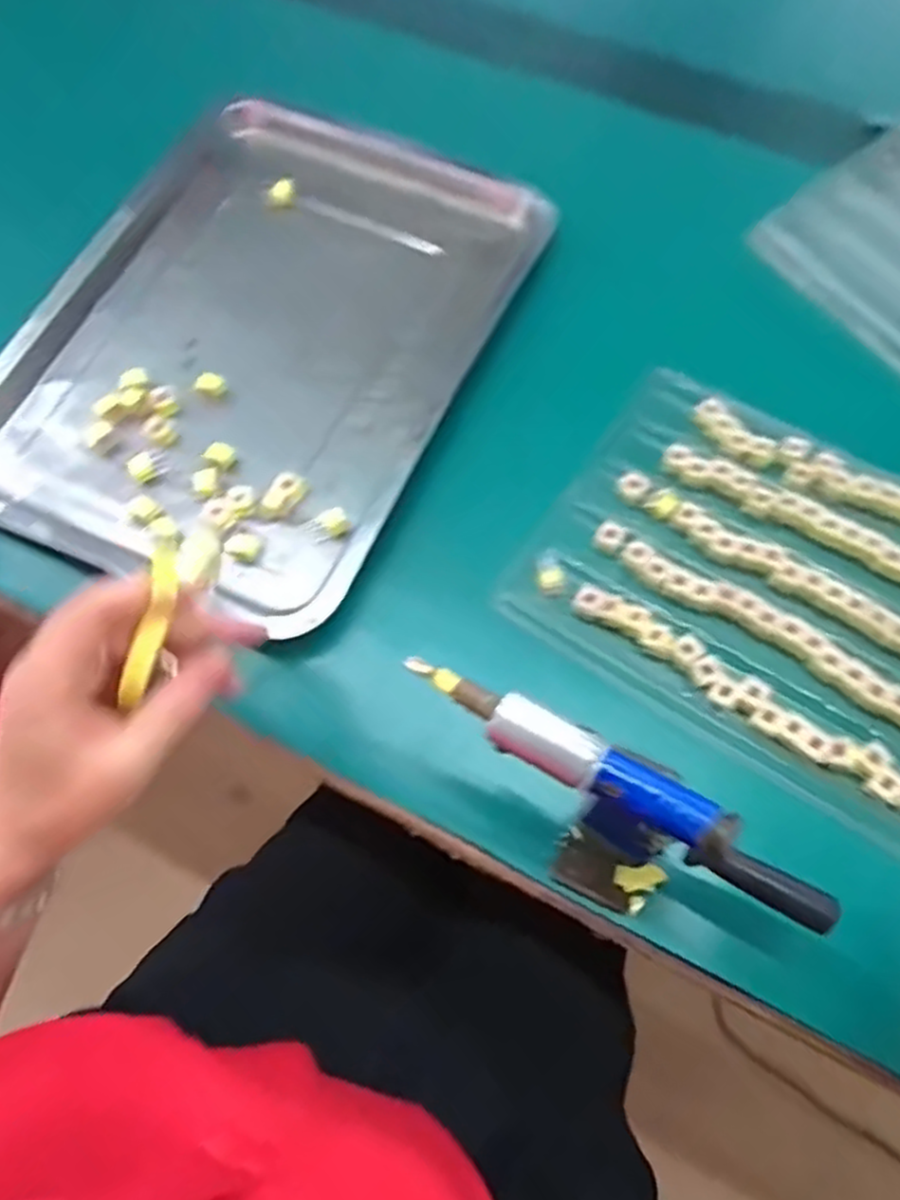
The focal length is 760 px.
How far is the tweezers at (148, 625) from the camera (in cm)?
31.0
